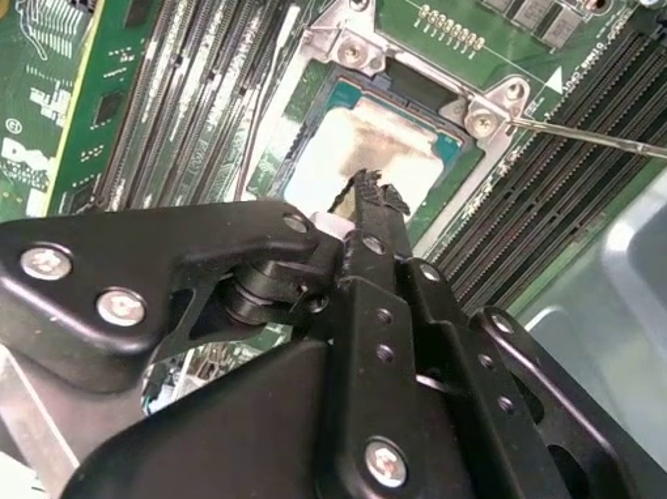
(1) Has the cpu at <368, 140> got more than 80 mm of space between it and the camera?
1: No
2: Yes
Solution: 2: Yes
(2) The thin locking lever at <623, 146> — depth?
1: 190 mm
2: 120 mm
3: 474 mm
4: 300 mm
Solution: 2: 120 mm
(3) Could you check if the spot at <126, 299> is closer to the camera than 160 mm?
1: Yes
2: No
Solution: 1: Yes
(4) farther from camera: the spot at <357, 426> or the spot at <298, 144>?
1: the spot at <298, 144>
2: the spot at <357, 426>
Solution: 1: the spot at <298, 144>
(5) Tell me the distance between the thin locking lever at <623, 146> and the cpu at <368, 140>.
1: 36 mm
2: 72 mm
3: 144 mm
Solution: 2: 72 mm
(6) how far is it the spot at <420, 388> to the spot at <301, 473>
1: 55 mm
2: 34 mm
Solution: 2: 34 mm
